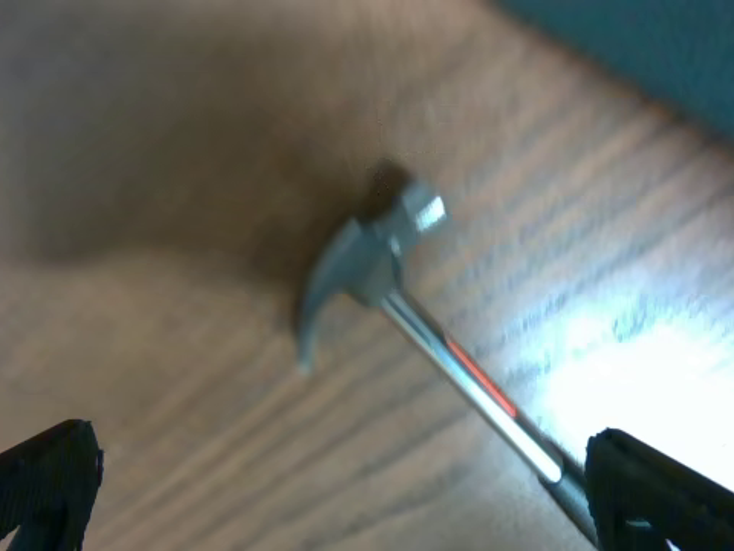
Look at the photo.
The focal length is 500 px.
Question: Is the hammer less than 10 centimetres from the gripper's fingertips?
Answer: Yes.

